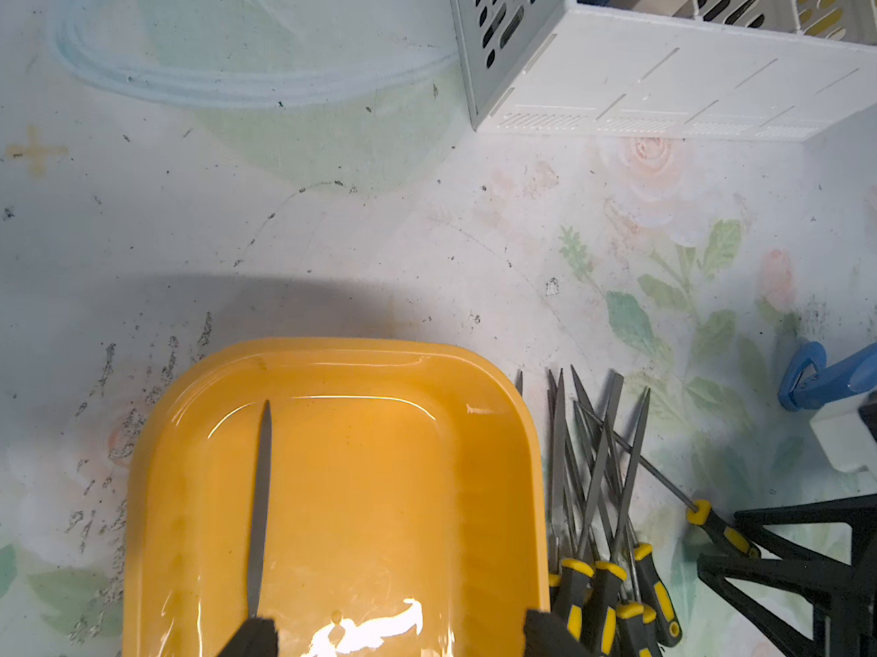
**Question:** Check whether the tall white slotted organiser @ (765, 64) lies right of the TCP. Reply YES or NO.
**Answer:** YES

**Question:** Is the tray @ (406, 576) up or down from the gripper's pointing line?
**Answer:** Go down.

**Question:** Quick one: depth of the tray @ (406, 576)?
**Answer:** It's about 24.5 cm away.

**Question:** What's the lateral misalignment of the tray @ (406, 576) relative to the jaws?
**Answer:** 0.4 cm right, roughly.

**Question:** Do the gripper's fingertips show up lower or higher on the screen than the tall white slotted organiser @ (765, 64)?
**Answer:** The gripper's fingertips are lower in the image.

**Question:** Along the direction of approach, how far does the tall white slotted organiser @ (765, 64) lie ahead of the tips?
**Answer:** Looks like 25.7 cm.

